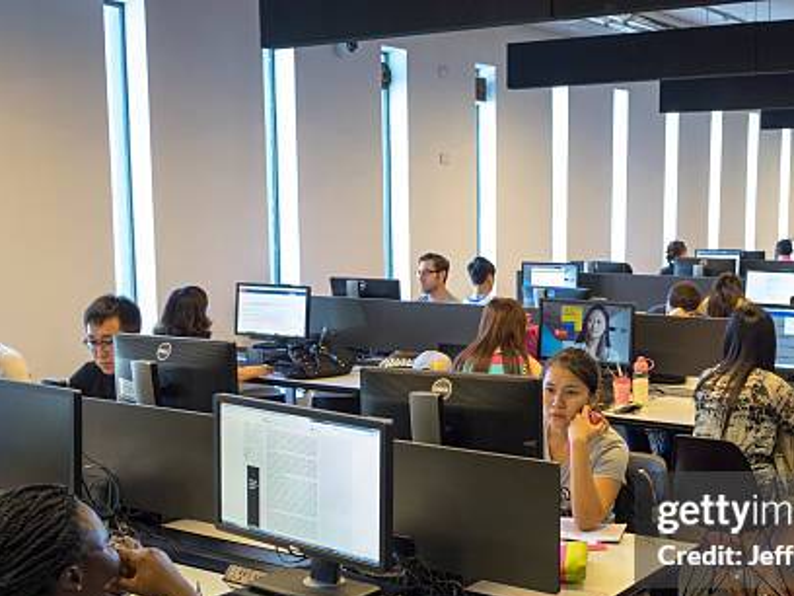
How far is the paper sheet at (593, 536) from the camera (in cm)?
292.8
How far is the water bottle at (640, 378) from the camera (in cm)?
512.5
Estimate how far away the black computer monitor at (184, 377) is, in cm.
344.3
